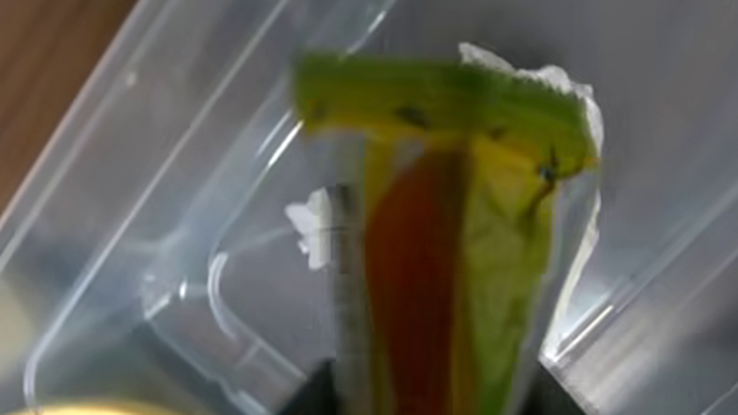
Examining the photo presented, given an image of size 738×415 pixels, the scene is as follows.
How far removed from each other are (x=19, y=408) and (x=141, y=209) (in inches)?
3.58

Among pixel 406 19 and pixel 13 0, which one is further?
pixel 13 0

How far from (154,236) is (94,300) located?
1.38 inches

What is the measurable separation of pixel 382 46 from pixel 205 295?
10.8 cm

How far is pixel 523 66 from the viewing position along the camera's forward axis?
180 mm

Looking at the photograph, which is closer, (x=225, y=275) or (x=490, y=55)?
(x=490, y=55)

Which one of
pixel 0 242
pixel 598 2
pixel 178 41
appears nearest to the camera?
pixel 598 2

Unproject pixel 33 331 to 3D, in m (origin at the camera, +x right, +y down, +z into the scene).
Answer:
(-0.127, 0.047, 0.237)

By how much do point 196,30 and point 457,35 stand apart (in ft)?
0.29

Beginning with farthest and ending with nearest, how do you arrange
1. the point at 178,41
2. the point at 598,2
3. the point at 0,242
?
the point at 0,242
the point at 178,41
the point at 598,2

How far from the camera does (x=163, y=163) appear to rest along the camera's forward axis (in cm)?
21.7

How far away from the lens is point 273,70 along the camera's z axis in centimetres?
20.0

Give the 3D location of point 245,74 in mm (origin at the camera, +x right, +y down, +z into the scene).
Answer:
(-41, -45, 203)

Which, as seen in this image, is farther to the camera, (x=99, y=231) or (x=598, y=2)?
(x=99, y=231)

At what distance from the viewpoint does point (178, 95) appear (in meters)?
0.21

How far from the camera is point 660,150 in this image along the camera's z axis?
0.578 feet

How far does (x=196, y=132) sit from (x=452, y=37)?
0.09 metres

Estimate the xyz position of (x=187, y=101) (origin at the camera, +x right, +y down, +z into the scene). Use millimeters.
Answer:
(-63, -37, 211)

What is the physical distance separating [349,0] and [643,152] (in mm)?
105

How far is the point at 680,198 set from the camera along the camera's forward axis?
0.18 m

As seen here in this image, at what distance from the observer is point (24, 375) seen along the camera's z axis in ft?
0.78

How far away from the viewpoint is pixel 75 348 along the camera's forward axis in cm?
23.1

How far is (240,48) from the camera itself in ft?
0.66
